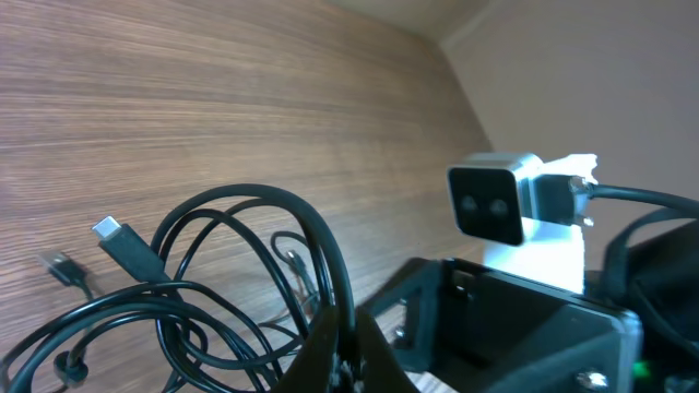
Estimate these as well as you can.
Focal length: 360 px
[request] Which is further into the scene, the point at 303,24 or the point at 609,357?
[reply] The point at 303,24
[request] What's the z-distance of the point at 505,304 from the camera?
[reply] 6.4 in
[request] In terms of depth, which comes first from the camera: the point at 526,150 or the point at 446,240?
[reply] The point at 446,240
[request] Between the point at 303,24 and the point at 526,150, what's the distance?
[reply] 23.6 in
[request] How far away does the point at 152,18 sit from the point where this was shot?
[reply] 14.7 in
[request] In this picture, how far from the camera is the point at 531,94?
[reply] 32.6 in
